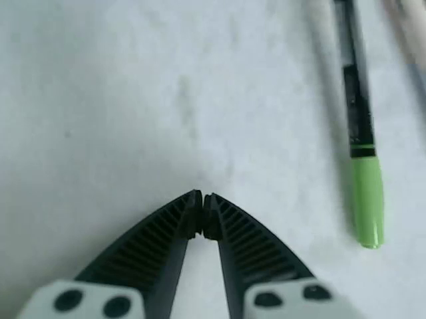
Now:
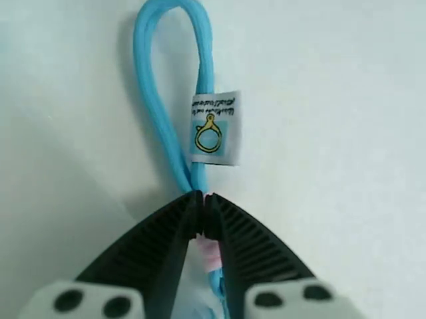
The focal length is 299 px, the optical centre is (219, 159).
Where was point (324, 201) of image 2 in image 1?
out of view
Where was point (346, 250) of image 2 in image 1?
out of view
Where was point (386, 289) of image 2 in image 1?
out of view
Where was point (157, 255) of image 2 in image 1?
on the gripper
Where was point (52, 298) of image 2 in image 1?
on the gripper
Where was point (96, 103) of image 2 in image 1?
out of view
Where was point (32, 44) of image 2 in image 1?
out of view
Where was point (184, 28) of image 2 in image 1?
out of view
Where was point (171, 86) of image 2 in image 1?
out of view
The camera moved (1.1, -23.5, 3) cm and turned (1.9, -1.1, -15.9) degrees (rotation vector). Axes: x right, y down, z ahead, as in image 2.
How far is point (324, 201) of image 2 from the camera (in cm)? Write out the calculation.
Same point in image 1: out of view, so can't triangulate
Estimated depth ≈ 15.9 cm
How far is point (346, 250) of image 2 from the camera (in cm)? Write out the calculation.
Same point in image 1: out of view, so can't triangulate
Estimated depth ≈ 15.8 cm
